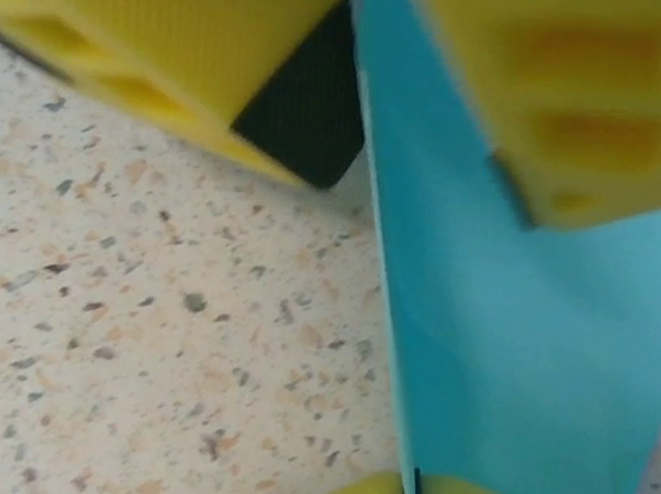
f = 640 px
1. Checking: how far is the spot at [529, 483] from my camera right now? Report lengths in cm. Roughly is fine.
10
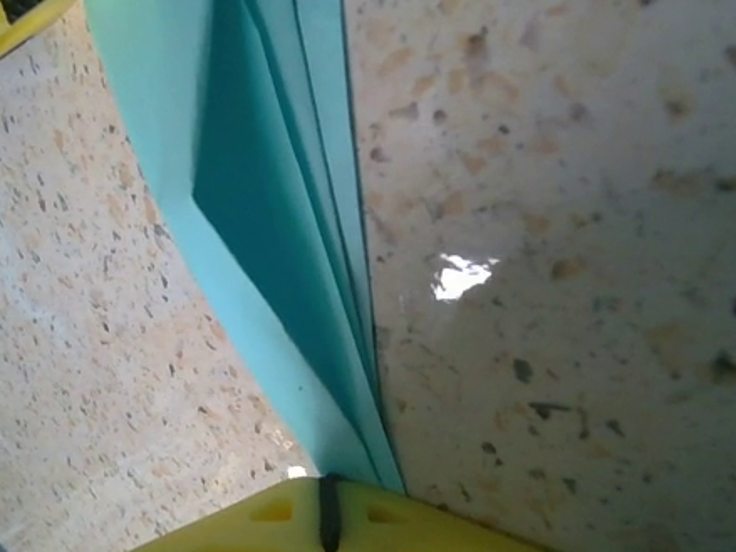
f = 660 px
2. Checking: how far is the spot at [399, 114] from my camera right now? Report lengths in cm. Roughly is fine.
6
